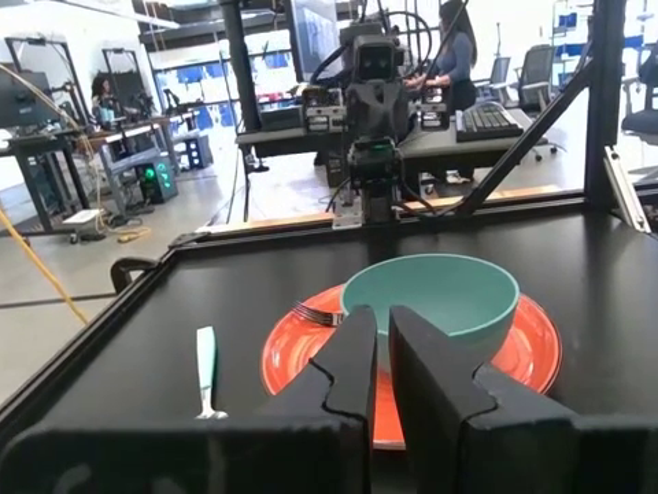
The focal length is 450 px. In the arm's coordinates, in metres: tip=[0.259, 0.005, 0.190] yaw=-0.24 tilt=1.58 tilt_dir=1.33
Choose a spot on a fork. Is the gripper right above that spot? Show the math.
Fork: at (317, 316)
Going straight down, the gripper lands: below the picture
Gap right in the picture ≈ -0.061 m
Gap up in the picture ≈ 0.326 m
Picture right, in the arm's axes = (cos(yaw), sin(yaw)) = (cos(-0.24), sin(-0.24)) = (0.971, -0.238)
Picture up, in the arm's axes = (-sin(yaw), cos(yaw)) = (0.238, 0.971)
Move = gap right · picture right + gap up · picture up = -0.061 · (0.971, -0.238) + 0.326 · (0.238, 0.971) = (0.018, 0.331) m
Target = tip + move = (0.259, 0.005) + (0.018, 0.331) = (0.277, 0.336) m
Length of the move = √(0.018² + 0.331²) = 0.331 m
Lined up (within 0.02 m)? 0.331 ≥ 0.02, so no
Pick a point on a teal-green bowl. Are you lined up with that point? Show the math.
Teal-green bowl: at (457, 288)
Going straight down, the gripper lands: below the picture
Gap right in the picture ≈ 0.079 m
Gap up in the picture ≈ 0.287 m
Picture right, in the arm's axes = (cos(yaw), sin(yaw)) = (cos(-0.24), sin(-0.24)) = (0.971, -0.238)
Picture up, in the arm's axes = (-sin(yaw), cos(yaw)) = (0.238, 0.971)
Move = gap right · picture right + gap up · picture up = 0.079 · (0.971, -0.238) + 0.287 · (0.238, 0.971) = (0.145, 0.260) m
Target = tip + move = (0.259, 0.005) + (0.145, 0.260) = (0.404, 0.265) m
Length of the move = √(0.145² + 0.260²) = 0.298 m
Lined up (within 0.02 m)? 0.298 ≥ 0.02, so no
